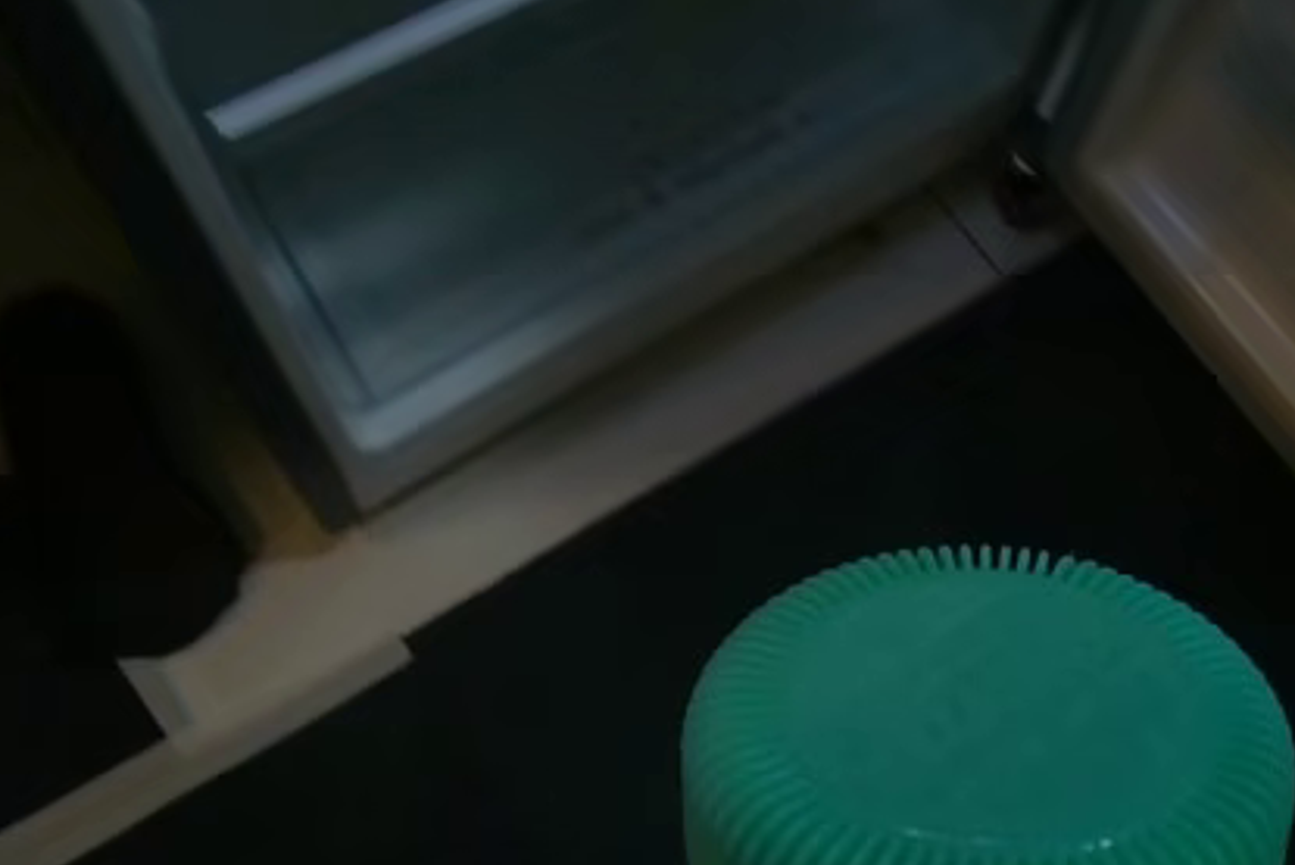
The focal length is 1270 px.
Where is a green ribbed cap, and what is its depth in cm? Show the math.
Position in the image: (993, 779)
Opposite edges: (688, 846), (1284, 846)
Size in the image = 1284 - 688 = 596 px
Actual size ≈ 3.1 cm
Distance = focal length × actual size / size in the image = 1270 × 3.1 / 596 = 6.6 cm
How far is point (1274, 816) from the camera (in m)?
0.065
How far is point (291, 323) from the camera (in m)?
0.429
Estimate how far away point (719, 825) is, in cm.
6.4
